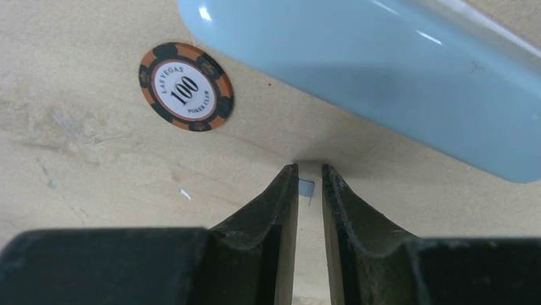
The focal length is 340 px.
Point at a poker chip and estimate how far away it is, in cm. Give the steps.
Pixel: (186, 87)
Edge pixels: (149, 51), (222, 123)
Size in the image = sqrt((222 - 149)^2 + (123 - 51)^2) = 103 px
Physical size ≈ 3.9 cm
Depth = focal length * physical size / size in the image = 340 * 3.9 / 103 = 12.9 cm
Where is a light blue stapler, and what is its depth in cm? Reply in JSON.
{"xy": [316, 11], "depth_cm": 6.2}
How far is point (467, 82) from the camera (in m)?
0.070
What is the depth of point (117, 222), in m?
0.209
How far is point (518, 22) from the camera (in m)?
0.100
